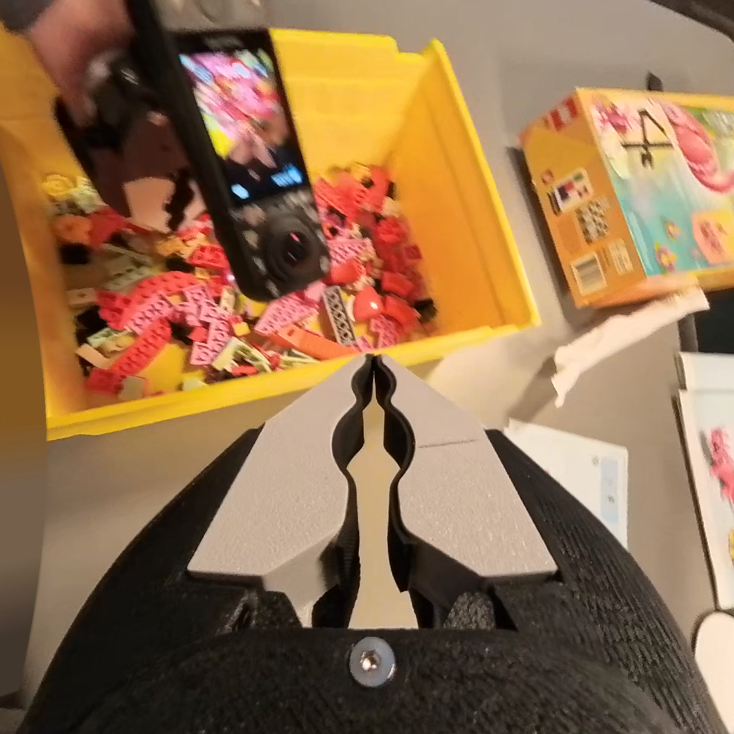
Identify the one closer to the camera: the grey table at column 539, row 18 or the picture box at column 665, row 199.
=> The picture box
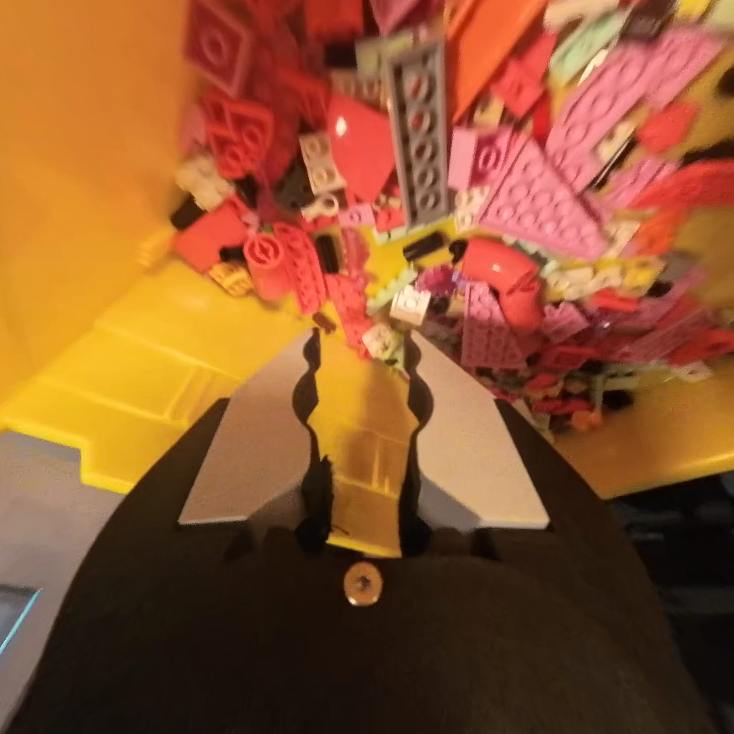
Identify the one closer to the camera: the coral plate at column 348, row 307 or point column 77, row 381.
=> Point column 77, row 381
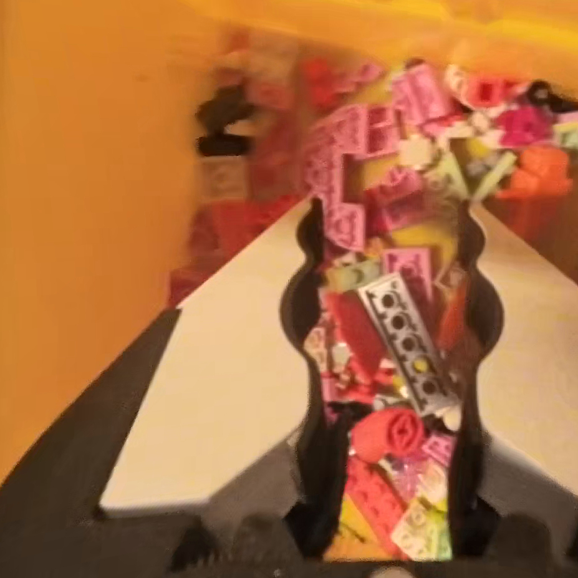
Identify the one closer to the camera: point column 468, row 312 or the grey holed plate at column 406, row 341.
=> Point column 468, row 312
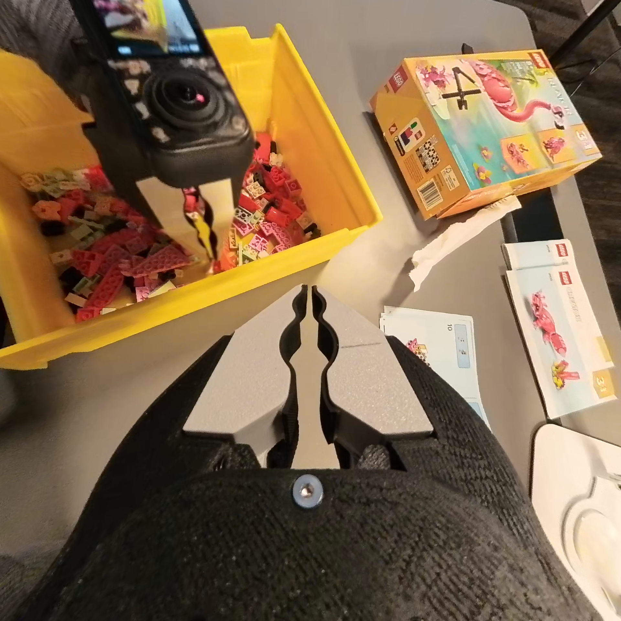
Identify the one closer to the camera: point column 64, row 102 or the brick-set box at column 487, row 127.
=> Point column 64, row 102
